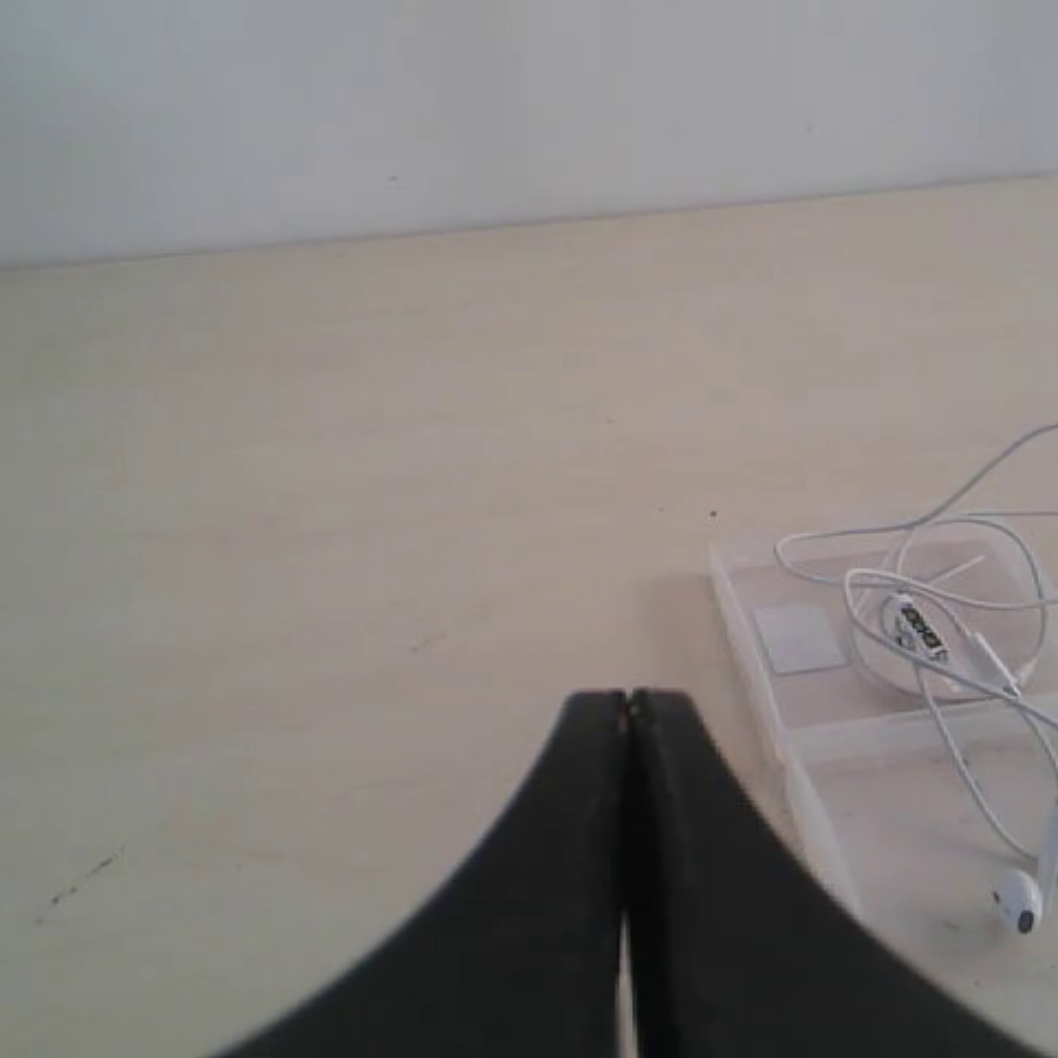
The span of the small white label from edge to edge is 28 millimeters.
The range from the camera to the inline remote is 392 millimeters.
